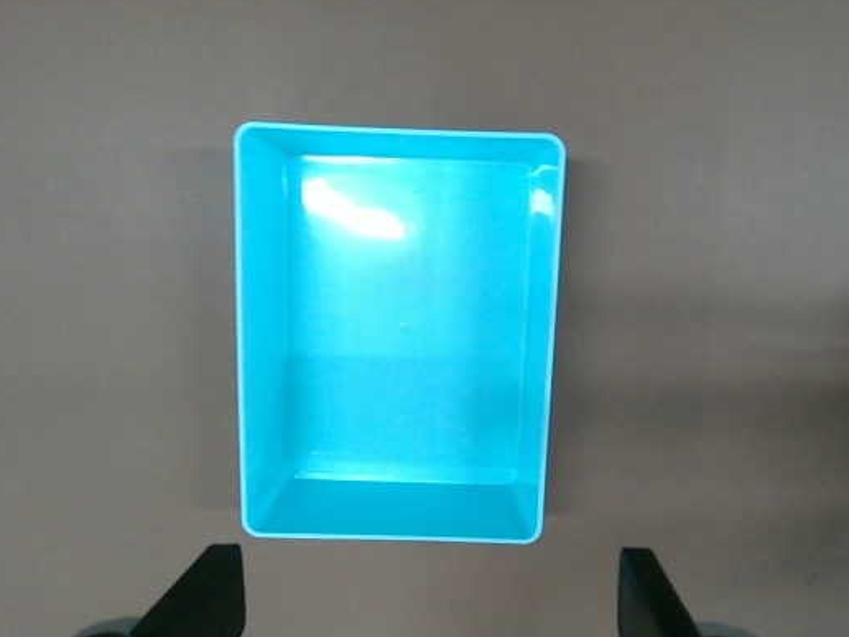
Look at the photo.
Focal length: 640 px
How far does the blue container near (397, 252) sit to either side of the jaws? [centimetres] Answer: Left 5.7 centimetres.
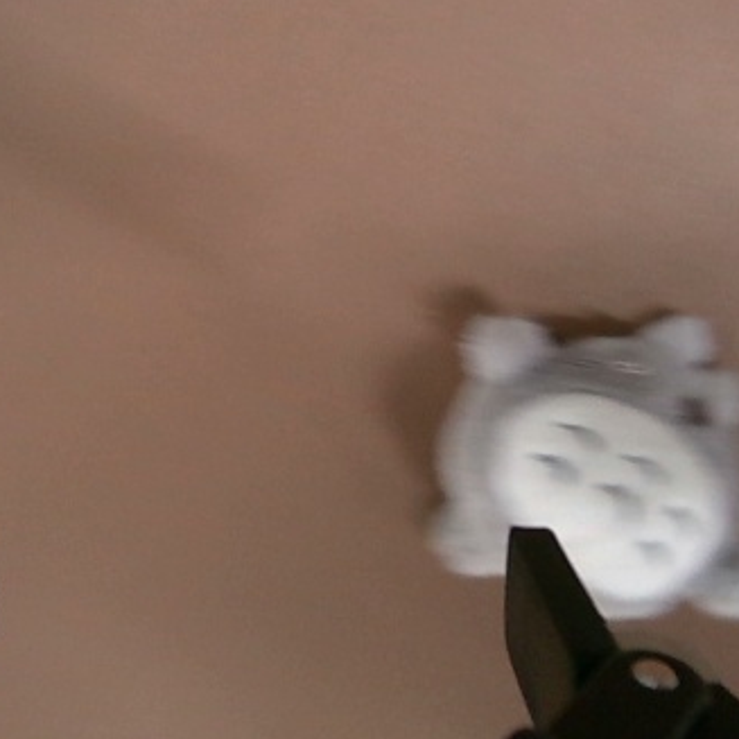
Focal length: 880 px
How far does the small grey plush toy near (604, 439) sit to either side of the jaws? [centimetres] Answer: Right 10.1 centimetres.
